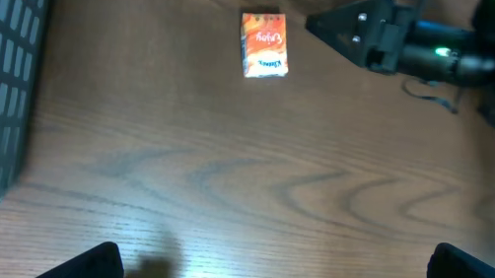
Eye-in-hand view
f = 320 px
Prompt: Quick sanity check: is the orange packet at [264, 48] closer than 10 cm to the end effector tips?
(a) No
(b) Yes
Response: (a)

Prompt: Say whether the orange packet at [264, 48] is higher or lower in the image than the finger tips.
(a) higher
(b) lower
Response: (a)

